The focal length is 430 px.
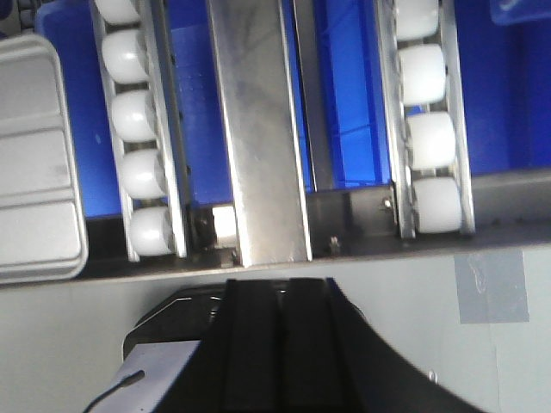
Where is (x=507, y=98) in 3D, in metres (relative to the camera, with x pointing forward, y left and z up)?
(0.604, -0.325, 0.131)

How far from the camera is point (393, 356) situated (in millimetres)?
80

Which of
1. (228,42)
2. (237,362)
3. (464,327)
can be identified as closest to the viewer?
(237,362)

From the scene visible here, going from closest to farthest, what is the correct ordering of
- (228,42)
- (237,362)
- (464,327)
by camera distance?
1. (237,362)
2. (228,42)
3. (464,327)

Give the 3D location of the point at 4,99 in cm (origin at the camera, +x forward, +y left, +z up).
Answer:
(25.1, 15.9, 5.4)

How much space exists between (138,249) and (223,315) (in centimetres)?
17.4

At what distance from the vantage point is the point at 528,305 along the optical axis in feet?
3.13

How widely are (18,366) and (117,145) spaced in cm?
114.3

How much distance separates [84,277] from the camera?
0.25 metres

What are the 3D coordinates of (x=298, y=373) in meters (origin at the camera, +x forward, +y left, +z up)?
(0.079, -0.004, -0.034)

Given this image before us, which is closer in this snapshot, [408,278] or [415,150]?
[415,150]

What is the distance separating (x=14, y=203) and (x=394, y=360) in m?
0.25

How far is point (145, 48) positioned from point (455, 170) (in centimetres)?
18.9

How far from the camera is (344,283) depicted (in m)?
0.98

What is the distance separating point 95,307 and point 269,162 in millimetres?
961

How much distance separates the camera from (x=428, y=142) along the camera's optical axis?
9.18 inches

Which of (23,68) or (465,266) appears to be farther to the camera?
(465,266)

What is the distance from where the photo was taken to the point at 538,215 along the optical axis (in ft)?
0.83

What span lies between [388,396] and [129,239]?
218mm

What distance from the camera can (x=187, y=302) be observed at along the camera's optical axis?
966 mm

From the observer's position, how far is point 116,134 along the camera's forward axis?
25.6 centimetres

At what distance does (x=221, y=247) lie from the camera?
262 mm
